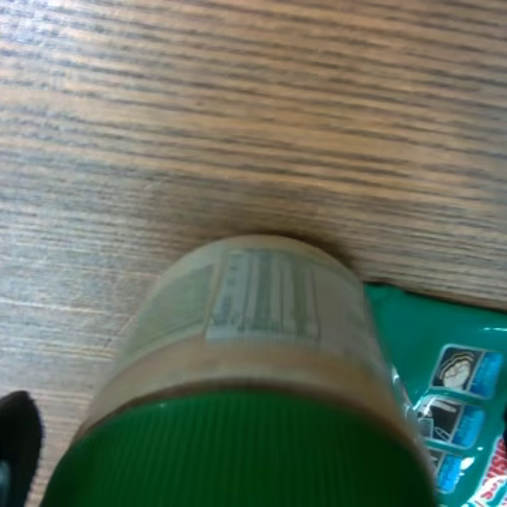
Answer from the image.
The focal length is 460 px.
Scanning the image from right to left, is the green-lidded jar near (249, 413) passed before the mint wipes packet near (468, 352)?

no

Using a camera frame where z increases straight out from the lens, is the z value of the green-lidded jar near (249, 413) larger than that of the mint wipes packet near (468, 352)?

no

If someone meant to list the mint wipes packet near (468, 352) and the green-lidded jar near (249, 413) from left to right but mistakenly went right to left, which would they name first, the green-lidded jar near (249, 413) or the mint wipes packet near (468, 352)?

the mint wipes packet

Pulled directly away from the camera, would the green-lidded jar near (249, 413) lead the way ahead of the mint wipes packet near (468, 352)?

no

